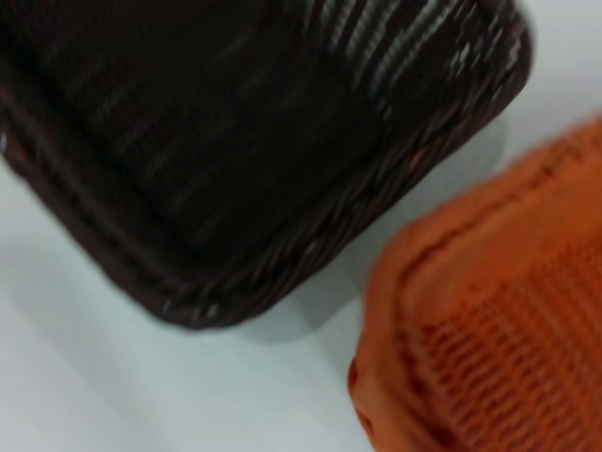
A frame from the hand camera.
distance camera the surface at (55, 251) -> 0.28 m from the camera.
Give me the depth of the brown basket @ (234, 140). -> Its depth is about 0.30 m.
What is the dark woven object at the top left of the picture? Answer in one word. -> Basket
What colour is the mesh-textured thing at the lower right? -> The mesh-textured thing at the lower right is orange.
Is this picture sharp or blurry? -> Rather blurry
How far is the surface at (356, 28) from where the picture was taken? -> Its depth is about 0.31 m.
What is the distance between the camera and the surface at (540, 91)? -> I'd estimate 0.35 m.
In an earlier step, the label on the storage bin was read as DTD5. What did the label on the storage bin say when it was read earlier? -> The label on the storage bin read DTD5.
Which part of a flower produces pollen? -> The anther, on the stamen
